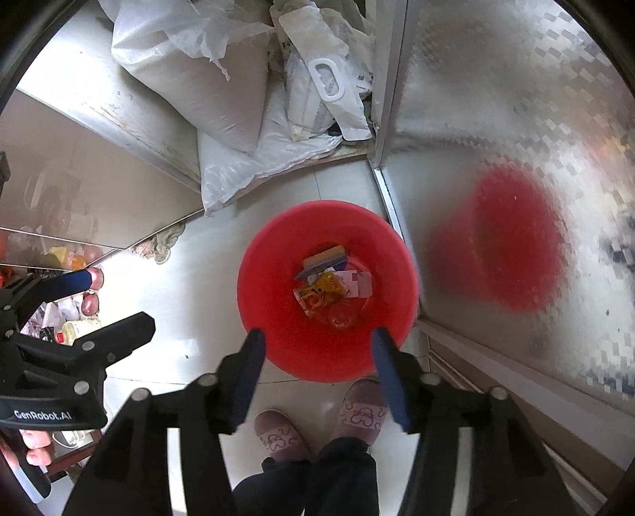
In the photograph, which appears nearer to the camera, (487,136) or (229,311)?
(487,136)

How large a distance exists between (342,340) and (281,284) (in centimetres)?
14.5

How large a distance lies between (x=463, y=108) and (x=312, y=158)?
31.3 centimetres

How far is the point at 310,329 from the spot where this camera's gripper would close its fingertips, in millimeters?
314

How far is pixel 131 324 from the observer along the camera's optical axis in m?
0.10

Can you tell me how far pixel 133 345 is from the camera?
3.62 inches

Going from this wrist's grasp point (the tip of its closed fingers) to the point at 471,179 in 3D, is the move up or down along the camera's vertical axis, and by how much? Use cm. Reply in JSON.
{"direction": "up", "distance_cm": 11.0}

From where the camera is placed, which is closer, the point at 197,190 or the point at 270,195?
the point at 197,190

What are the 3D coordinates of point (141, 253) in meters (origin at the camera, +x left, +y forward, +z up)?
(0.525, 0.571, 0.051)

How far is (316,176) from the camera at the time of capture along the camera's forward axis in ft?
1.80

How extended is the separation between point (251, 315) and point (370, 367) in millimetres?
162

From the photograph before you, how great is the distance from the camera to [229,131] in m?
0.35

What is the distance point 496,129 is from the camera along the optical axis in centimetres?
10.2

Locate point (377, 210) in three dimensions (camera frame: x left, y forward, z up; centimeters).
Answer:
(-13.1, 52.6, 13.5)

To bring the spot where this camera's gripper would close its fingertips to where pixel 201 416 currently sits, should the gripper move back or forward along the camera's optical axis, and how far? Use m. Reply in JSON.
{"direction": "back", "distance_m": 0.074}

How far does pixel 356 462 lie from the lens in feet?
1.22

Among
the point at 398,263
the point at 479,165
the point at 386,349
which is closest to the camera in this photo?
the point at 386,349

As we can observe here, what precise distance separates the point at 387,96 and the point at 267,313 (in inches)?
13.38

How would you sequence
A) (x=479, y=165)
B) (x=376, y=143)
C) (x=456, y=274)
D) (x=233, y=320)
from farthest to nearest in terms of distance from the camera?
1. (x=233, y=320)
2. (x=376, y=143)
3. (x=456, y=274)
4. (x=479, y=165)

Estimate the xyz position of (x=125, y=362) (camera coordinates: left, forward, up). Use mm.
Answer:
(690, 605, -327)

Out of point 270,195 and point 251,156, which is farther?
point 270,195

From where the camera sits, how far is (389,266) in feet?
1.12

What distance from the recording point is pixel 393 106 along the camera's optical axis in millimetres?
248

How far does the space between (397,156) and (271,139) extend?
0.747 ft

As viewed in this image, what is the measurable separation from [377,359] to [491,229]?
0.14 meters

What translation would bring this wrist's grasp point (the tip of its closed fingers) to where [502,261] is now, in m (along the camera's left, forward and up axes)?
(-0.137, 0.015, 0.043)

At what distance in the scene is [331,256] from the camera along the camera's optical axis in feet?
1.55
